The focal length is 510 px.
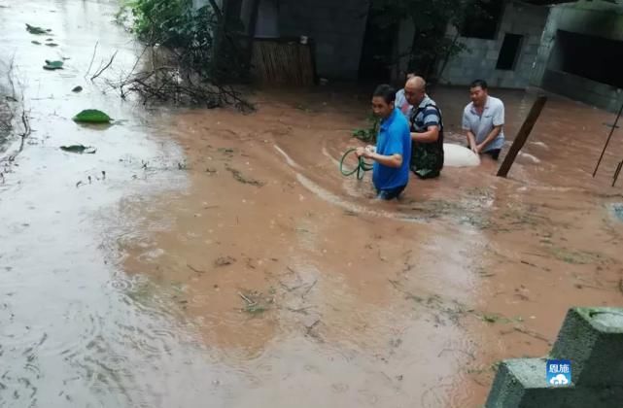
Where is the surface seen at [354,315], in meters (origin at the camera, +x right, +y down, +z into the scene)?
(0.30, 0.77, 3.55)

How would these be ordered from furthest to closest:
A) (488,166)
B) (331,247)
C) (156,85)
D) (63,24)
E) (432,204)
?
(63,24)
(156,85)
(488,166)
(432,204)
(331,247)

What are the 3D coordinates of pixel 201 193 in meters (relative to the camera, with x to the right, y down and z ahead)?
(-1.12, -0.10, 5.20)

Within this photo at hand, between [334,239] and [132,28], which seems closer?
[334,239]

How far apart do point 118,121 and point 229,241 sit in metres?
3.81

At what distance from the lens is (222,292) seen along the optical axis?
362cm

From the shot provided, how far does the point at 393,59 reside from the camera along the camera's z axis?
1288 centimetres

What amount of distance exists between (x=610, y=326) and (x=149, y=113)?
7124 mm

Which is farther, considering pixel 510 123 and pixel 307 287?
pixel 510 123

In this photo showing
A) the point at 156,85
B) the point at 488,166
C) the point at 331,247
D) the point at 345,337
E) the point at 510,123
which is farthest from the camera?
the point at 510,123

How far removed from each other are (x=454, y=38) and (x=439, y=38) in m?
1.45

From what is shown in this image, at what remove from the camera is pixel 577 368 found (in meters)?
2.06

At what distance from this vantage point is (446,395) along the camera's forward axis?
2.91 meters

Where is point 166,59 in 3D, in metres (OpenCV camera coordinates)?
(-3.34, -3.33, 11.80)

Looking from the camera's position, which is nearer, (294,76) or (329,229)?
(329,229)

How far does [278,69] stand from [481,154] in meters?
5.27

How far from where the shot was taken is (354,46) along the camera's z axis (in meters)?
12.5

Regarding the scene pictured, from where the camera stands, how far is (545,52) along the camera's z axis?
51.5 feet

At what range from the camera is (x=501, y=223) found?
17.4ft

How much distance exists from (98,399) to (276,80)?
9039 millimetres

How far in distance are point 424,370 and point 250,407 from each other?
3.53 ft

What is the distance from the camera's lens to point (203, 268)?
3889mm

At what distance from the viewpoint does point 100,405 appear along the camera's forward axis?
2605 millimetres
